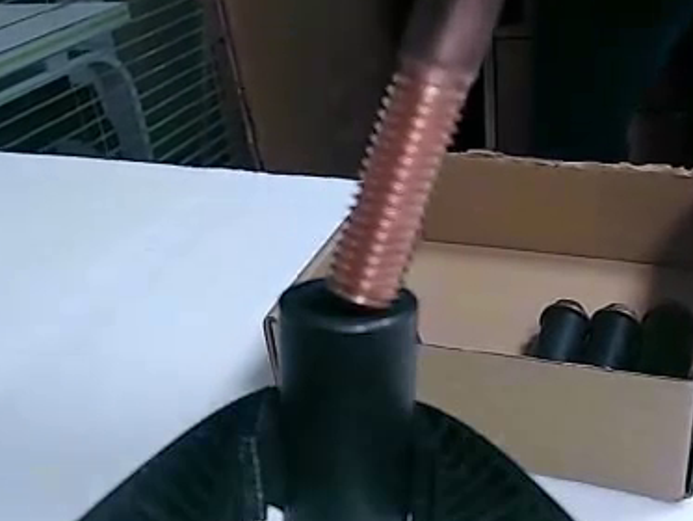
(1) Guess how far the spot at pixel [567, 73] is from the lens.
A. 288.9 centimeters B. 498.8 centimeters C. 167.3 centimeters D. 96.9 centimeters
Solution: D. 96.9 centimeters
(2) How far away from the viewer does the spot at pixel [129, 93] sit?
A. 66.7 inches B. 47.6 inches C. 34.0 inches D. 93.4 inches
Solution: B. 47.6 inches
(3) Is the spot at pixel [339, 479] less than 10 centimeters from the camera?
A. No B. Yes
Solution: A. No
